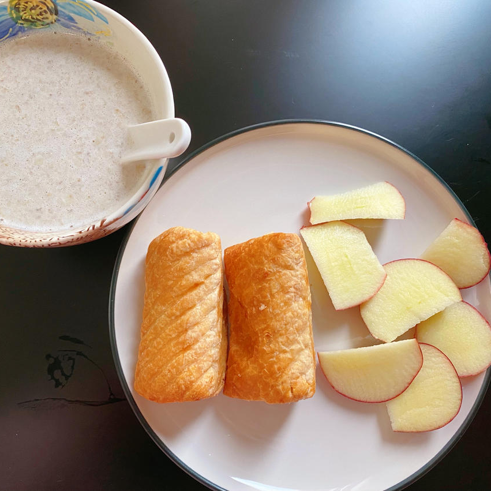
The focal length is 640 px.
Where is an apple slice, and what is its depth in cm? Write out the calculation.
Pixel: (373, 370)
Edge pixels: (325, 375), (422, 364)
Apparent size = √((422 - 325)² + (375 - 364)²) = 98 px
Actual size ≈ 6.0 cm
Depth = focal length · actual size / apparent size = 640 · 6.0 / 98 = 39.2 cm
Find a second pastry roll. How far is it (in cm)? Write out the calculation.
Pixel: (269, 320)
Edge pixels: (266, 235), (273, 403)
Apparent size = √((273 - 266)² + (403 - 235)²) = 168 px
Actual size ≈ 9.8 cm
Depth = focal length · actual size / apparent size = 640 · 9.8 / 168 = 37.3 cm
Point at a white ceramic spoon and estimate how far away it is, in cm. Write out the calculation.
Pixel: (157, 139)
Edge pixels: (122, 155), (191, 131)
Apparent size = √((191 - 122)² + (155 - 131)²) = 73 px
Actual size ≈ 3.5 cm
Depth = focal length · actual size / apparent size = 640 · 3.5 / 73 = 30.7 cm
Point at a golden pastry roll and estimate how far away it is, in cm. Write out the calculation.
Pixel: (183, 319)
Edge pixels: (177, 401), (188, 229)
Apparent size = √((188 - 177)² + (401 - 229)²) = 172 px
Actual size ≈ 10.1 cm
Depth = focal length · actual size / apparent size = 640 · 10.1 / 172 = 37.6 cm
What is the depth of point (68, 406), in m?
0.42
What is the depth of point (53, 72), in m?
0.34
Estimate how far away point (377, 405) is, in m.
0.40
